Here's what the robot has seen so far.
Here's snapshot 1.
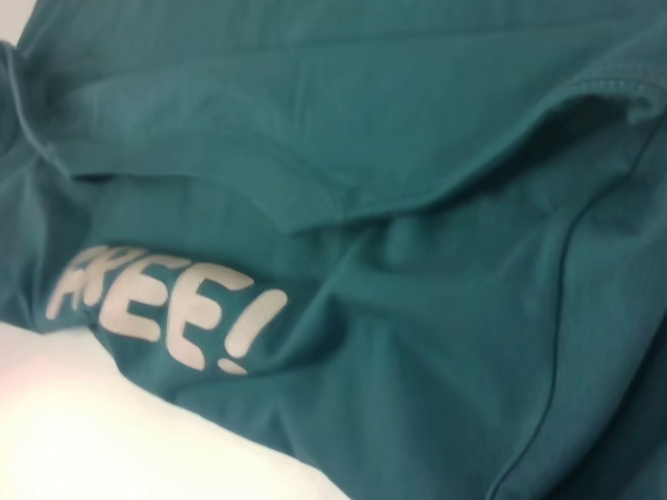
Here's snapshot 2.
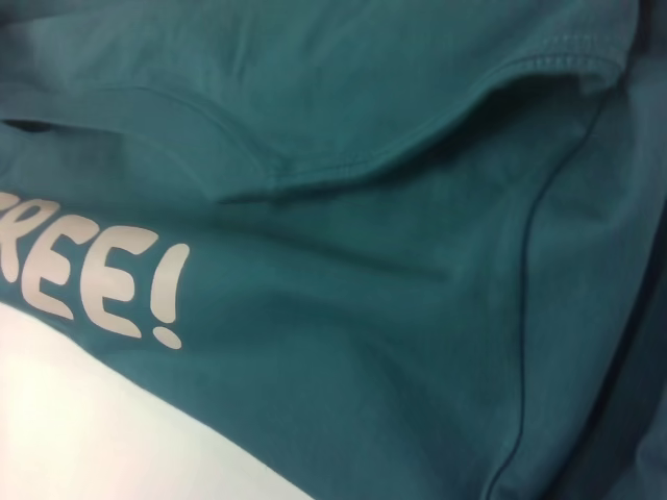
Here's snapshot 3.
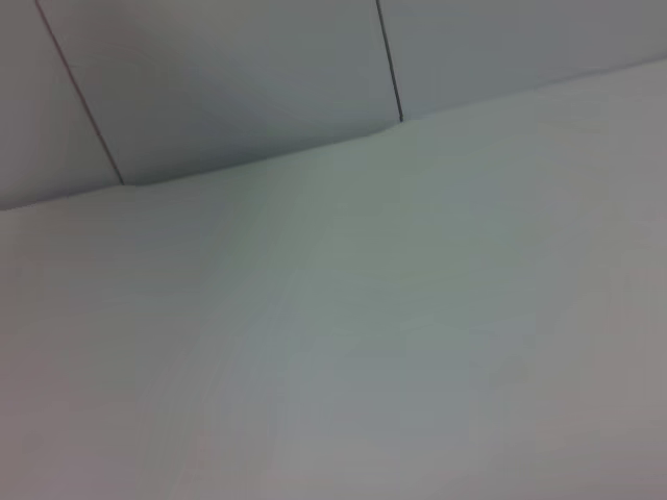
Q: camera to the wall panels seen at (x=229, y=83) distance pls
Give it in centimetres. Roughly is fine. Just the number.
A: 79
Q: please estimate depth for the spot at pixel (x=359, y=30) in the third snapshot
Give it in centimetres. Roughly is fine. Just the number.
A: 74
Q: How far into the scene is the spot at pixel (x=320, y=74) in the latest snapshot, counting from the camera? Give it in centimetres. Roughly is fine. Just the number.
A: 77
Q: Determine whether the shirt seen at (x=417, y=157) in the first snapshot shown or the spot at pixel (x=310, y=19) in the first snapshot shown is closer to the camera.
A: shirt seen at (x=417, y=157) in the first snapshot shown
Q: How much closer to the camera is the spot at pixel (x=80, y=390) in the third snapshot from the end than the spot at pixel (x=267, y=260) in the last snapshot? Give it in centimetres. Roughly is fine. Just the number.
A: 23
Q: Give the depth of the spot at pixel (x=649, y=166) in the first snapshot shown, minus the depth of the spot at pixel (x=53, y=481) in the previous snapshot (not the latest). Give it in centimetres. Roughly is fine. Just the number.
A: -10
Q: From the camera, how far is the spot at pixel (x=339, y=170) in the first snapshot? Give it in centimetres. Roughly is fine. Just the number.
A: 30
